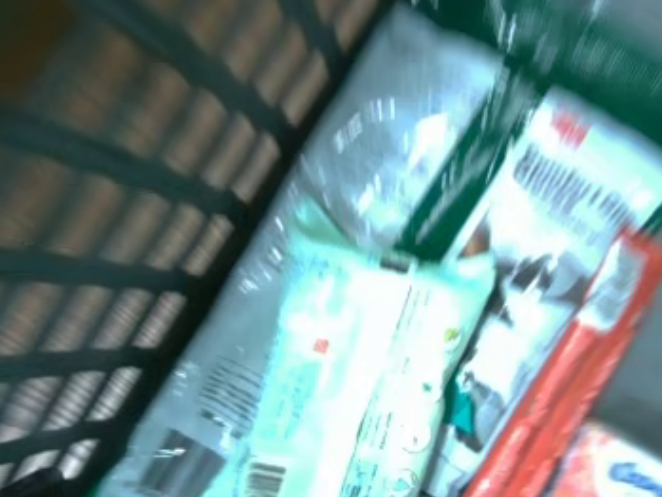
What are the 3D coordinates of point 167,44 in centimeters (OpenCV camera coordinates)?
(-4.3, -5.5, 17.6)

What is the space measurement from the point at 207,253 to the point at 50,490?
0.167m

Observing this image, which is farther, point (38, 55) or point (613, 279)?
point (613, 279)

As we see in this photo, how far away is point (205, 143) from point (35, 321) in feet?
0.251

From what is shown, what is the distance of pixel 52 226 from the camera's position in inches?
7.04

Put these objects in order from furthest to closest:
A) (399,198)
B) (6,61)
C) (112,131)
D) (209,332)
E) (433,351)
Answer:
(209,332) > (399,198) > (433,351) > (112,131) > (6,61)

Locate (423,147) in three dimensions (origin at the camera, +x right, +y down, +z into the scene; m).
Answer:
(0.038, -0.040, 0.246)

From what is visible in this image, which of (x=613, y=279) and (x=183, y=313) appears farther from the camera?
(x=183, y=313)

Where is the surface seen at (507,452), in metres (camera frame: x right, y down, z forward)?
(0.068, 0.079, 0.227)

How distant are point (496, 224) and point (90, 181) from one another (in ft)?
0.472

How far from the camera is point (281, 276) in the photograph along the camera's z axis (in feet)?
0.847

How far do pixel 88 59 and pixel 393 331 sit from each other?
127 millimetres

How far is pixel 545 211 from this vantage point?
23.3cm

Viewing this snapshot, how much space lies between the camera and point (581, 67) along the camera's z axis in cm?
23.7

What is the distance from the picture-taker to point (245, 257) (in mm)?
265

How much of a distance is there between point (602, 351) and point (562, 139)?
84mm

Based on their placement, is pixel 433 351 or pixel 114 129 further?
pixel 433 351

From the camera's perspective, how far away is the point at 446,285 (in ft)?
0.728

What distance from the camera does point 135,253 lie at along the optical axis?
0.709ft

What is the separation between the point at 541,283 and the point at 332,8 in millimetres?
129

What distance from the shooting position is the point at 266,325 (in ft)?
0.854

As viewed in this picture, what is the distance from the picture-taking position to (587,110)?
0.234m

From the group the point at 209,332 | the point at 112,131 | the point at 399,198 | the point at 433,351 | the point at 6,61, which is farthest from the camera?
the point at 209,332
